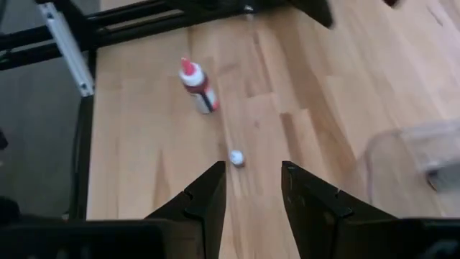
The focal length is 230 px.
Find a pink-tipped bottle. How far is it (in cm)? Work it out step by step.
Pixel: (194, 78)
Edge pixels: (188, 90), (207, 79)
Size in the image = √((207 - 188)² + (90 - 79)²) = 22 px
Physical size ≈ 2.9 cm
Distance from the camera = focal length × physical size / size in the image = 230 × 2.9 / 22 = 30.3 cm
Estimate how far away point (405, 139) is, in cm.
32.4
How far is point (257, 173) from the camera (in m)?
0.33
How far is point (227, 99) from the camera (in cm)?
38.1
